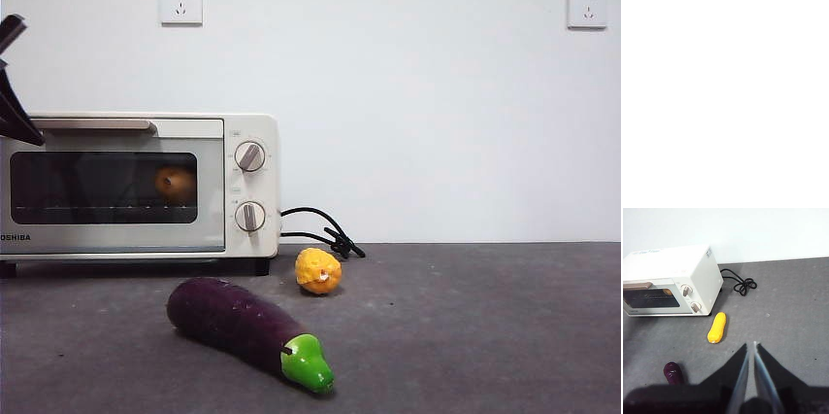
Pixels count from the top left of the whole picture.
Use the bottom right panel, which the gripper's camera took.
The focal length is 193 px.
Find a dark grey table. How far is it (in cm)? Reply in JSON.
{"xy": [818, 303], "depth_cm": 68.7}
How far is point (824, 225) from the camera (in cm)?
78.5
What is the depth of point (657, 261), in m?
0.687
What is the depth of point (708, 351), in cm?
62.9
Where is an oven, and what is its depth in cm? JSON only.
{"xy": [669, 268], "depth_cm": 63.5}
